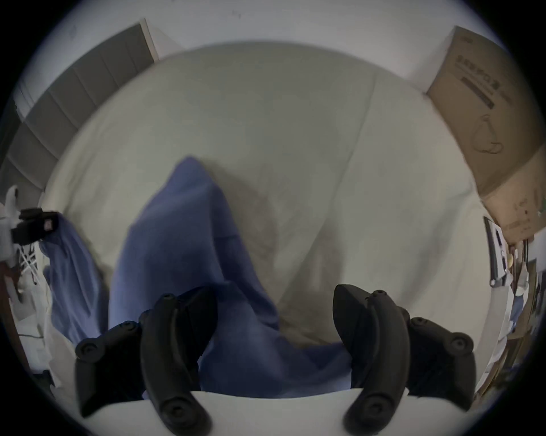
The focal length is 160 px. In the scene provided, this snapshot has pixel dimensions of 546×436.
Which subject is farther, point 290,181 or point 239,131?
point 239,131

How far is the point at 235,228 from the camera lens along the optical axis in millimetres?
127

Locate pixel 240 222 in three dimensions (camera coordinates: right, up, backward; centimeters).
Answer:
(-2.6, -0.4, -12.7)

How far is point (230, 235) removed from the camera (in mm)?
125

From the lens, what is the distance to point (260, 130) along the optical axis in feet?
0.541

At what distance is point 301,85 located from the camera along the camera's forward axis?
21.1 cm

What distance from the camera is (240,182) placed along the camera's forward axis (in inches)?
5.52

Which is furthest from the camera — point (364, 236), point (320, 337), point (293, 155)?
point (293, 155)

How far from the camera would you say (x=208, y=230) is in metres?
0.115

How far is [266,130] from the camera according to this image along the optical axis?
16.5 centimetres

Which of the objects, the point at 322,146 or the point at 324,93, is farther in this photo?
the point at 324,93

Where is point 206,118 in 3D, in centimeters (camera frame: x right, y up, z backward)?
(-8.8, 13.2, -17.5)

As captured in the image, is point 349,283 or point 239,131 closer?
point 349,283

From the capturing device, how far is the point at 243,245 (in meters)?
0.122

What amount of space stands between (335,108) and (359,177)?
0.123m

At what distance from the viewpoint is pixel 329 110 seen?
18.4 cm

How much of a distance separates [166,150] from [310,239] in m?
0.188

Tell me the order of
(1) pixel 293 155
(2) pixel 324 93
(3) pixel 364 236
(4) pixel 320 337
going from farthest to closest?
(2) pixel 324 93 > (1) pixel 293 155 > (3) pixel 364 236 > (4) pixel 320 337

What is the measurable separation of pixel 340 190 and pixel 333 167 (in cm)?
2.7

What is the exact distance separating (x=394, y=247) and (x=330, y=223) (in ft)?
0.224

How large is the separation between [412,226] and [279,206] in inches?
5.58

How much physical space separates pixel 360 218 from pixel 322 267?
0.055 metres

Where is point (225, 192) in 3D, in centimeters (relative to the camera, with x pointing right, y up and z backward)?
(-4.1, 2.3, -13.7)
